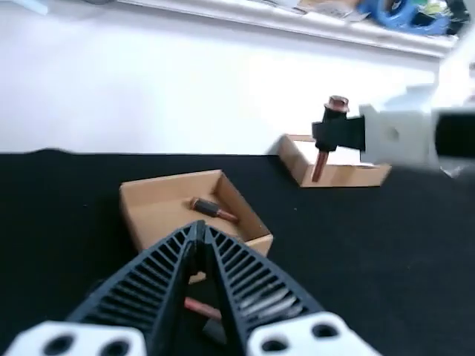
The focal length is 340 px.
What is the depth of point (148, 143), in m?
0.605
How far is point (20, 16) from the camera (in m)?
0.427
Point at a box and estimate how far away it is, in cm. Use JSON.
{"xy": [148, 212], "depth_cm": 47.1}
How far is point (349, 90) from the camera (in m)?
0.705
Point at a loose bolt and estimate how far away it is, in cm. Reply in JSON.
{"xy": [201, 308], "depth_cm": 37.2}
